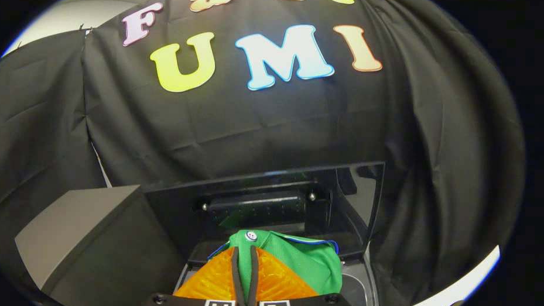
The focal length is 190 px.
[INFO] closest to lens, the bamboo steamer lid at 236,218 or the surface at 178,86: not in this picture
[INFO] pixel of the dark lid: 273,199
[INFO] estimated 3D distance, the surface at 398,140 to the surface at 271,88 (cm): 65.9
